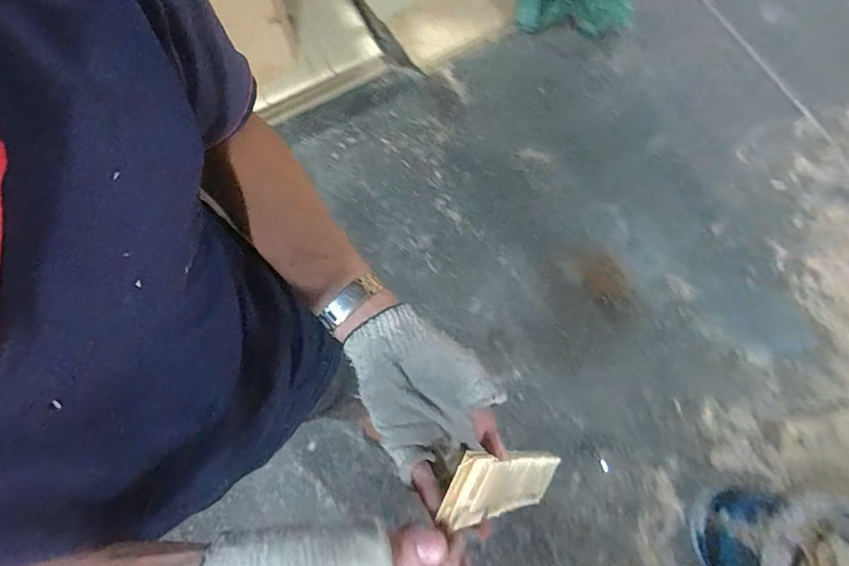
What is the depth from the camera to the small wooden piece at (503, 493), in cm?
36.5
